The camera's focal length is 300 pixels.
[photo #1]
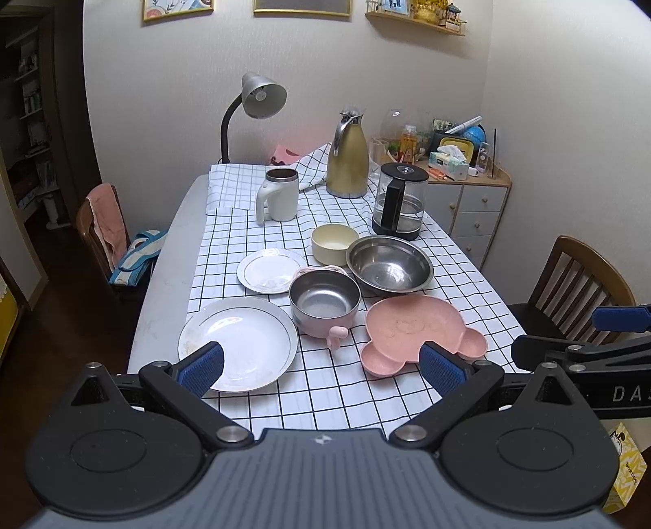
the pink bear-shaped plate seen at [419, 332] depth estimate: 541 mm
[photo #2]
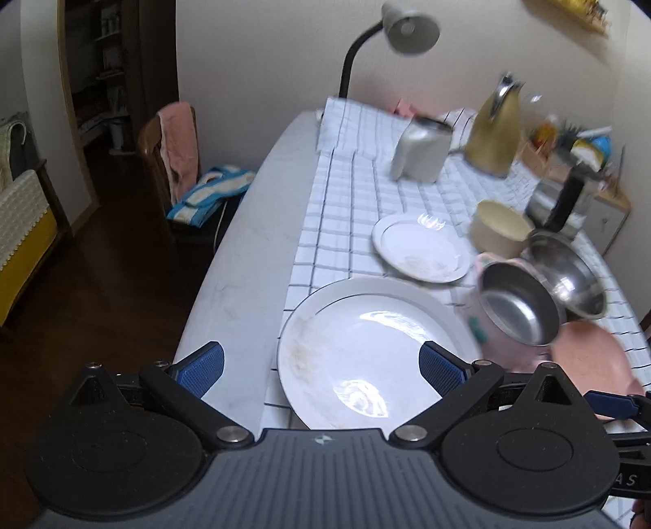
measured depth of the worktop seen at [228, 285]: 358 mm
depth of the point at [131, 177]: 1988 mm
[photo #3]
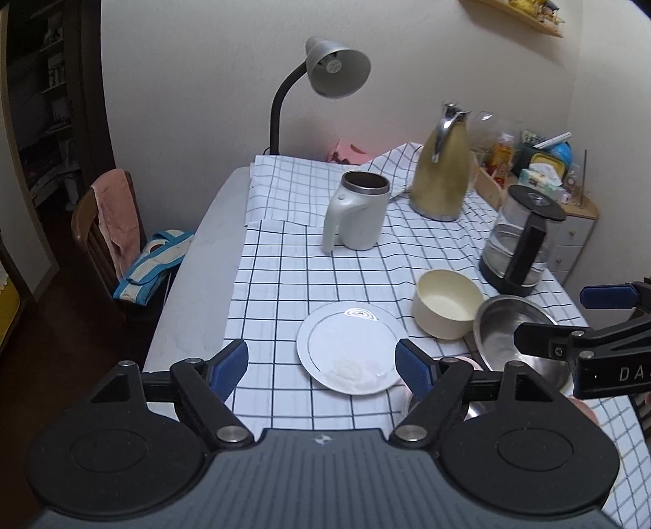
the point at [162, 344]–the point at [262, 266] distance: 221 mm
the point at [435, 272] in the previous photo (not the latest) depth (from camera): 403 mm
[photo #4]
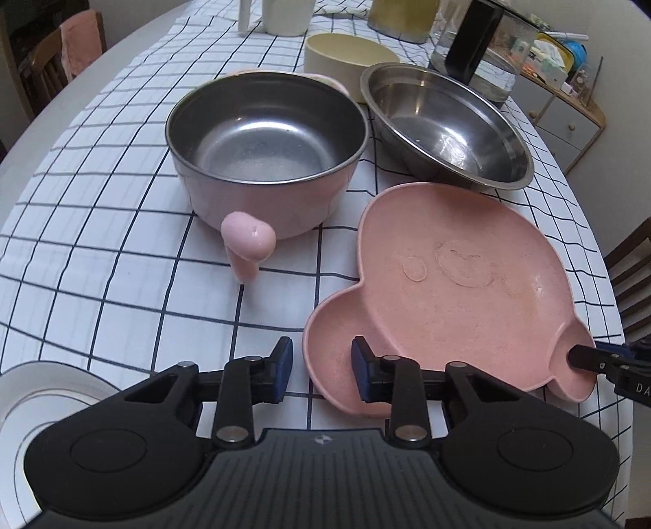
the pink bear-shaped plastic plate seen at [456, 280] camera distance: 211 mm
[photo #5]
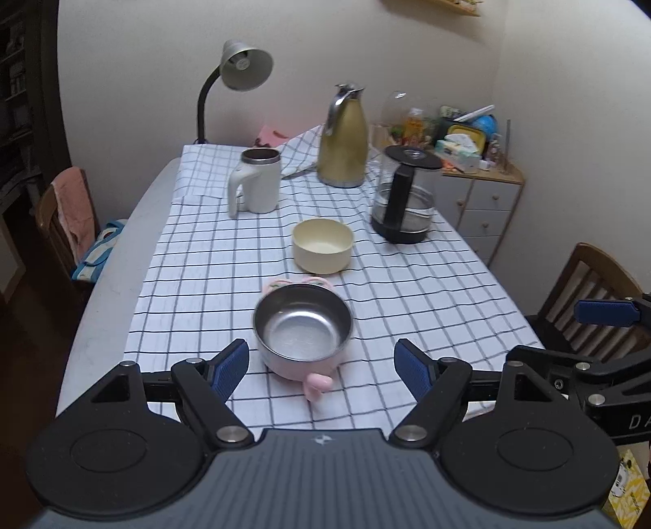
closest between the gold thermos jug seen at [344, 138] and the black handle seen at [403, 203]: The black handle
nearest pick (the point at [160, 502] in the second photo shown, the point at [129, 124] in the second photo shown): The point at [160, 502] in the second photo shown
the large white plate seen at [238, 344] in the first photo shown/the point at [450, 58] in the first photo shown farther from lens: The point at [450, 58] in the first photo shown
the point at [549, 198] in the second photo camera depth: 470 mm
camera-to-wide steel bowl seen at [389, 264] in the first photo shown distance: 684 mm
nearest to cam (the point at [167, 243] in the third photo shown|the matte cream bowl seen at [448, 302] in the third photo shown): The matte cream bowl seen at [448, 302] in the third photo shown
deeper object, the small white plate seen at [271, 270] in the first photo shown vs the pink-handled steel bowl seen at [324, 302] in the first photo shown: The small white plate
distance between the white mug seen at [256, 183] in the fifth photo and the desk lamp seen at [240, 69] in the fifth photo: 342 mm
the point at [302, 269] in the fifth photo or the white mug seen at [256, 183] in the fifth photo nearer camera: The point at [302, 269] in the fifth photo
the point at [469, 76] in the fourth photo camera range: 314 mm
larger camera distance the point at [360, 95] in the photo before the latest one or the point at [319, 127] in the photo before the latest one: The point at [360, 95] in the photo before the latest one
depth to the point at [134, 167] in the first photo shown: 1088 mm
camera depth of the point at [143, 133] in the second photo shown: 676 mm
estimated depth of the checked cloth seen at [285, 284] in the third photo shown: 492 mm
